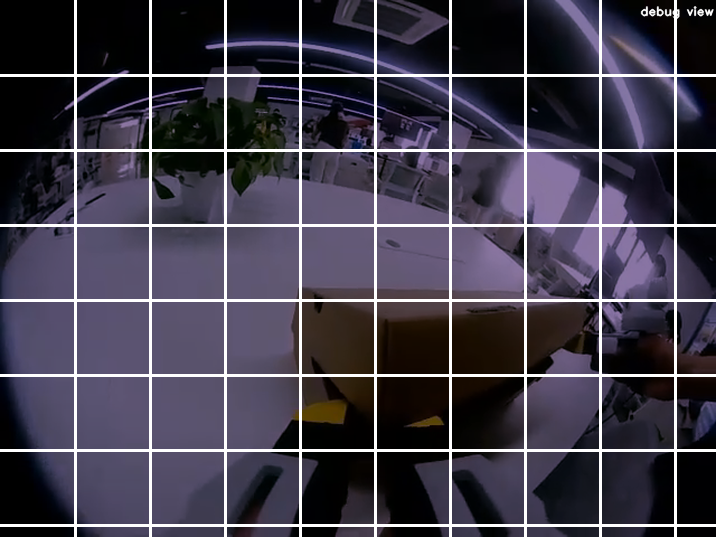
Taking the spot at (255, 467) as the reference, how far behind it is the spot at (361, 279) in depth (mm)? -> 375
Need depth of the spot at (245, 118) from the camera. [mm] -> 300
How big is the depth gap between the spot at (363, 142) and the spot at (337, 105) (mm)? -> 2623
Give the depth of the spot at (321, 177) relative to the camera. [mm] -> 2511
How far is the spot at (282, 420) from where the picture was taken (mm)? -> 190
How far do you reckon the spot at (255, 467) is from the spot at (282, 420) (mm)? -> 162
